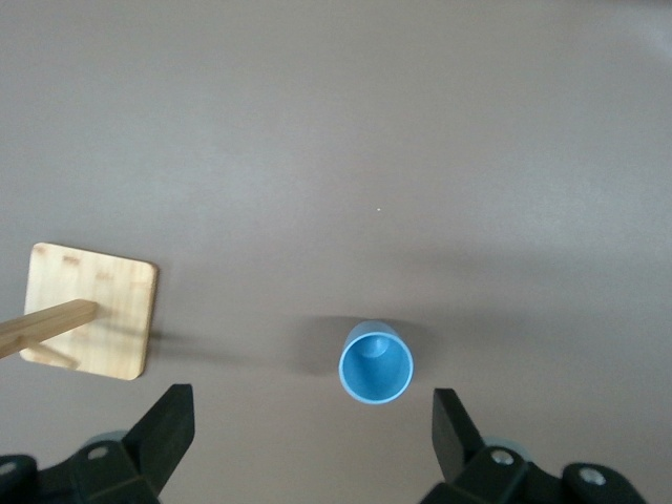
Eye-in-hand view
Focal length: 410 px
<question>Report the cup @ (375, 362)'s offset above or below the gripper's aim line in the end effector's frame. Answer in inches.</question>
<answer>down 4.2in</answer>
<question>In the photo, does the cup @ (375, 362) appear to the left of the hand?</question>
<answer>nope</answer>
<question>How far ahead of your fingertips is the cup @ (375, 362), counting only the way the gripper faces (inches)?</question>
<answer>around 13.9in</answer>
